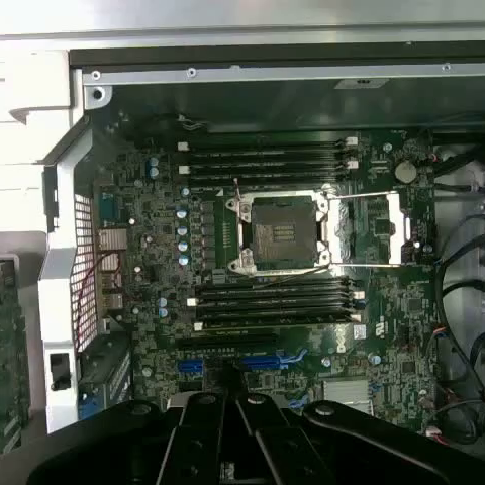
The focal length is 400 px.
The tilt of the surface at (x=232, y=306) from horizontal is 3°.
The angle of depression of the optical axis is 84°.
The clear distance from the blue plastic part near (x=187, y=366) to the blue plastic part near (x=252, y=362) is 1.4 inches.
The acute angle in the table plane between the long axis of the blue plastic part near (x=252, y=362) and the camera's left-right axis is 0°.
